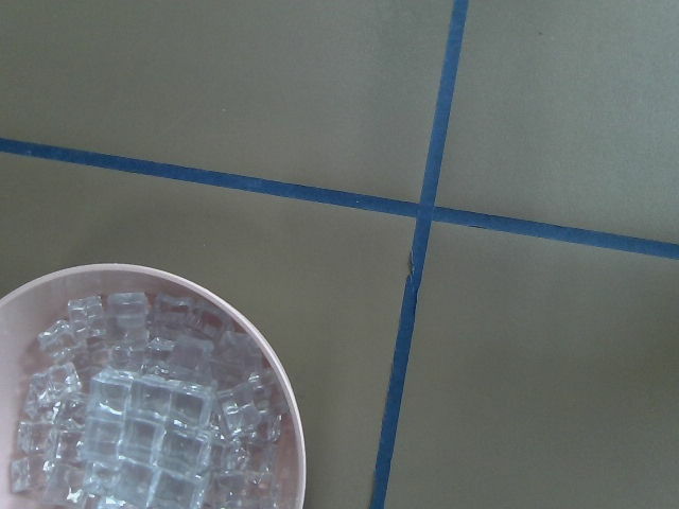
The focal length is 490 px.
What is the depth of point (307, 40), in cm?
34.9
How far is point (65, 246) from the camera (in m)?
0.35
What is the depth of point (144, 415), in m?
0.28
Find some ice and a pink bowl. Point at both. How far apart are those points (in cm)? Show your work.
Ice: pixel (27, 471), depth ≈ 29.6 cm
Pink bowl: pixel (34, 304), depth ≈ 27.1 cm
Gap in the image plane ≈ 10.6 cm
Depth gap = 29.6 - 27.1 = 2.5 cm
Total distance = √(gap in the image plane² + depth gap²) = √(10.6² + 2.5²) = 10.9 cm
